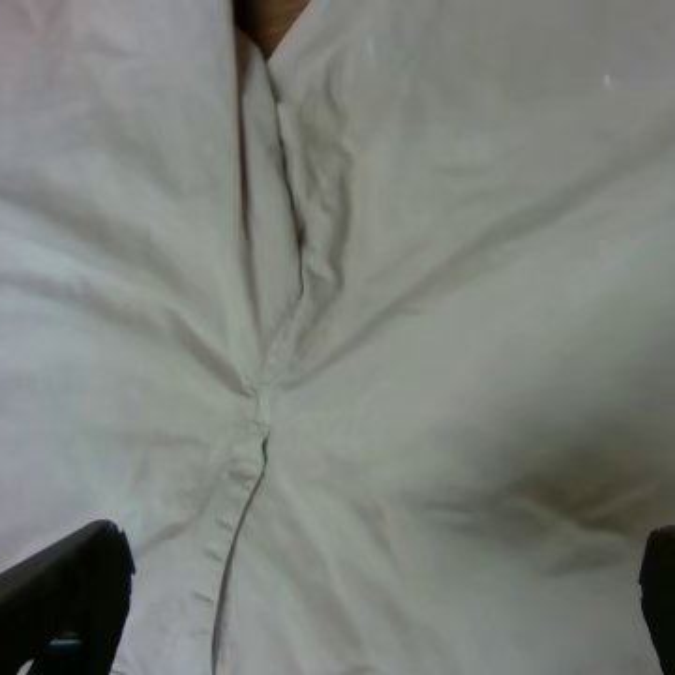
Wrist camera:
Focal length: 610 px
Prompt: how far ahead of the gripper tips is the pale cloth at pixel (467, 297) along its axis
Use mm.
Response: about 185 mm

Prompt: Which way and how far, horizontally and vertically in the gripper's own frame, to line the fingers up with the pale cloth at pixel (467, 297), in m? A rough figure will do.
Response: 0.04 m to the right / 0.03 m down

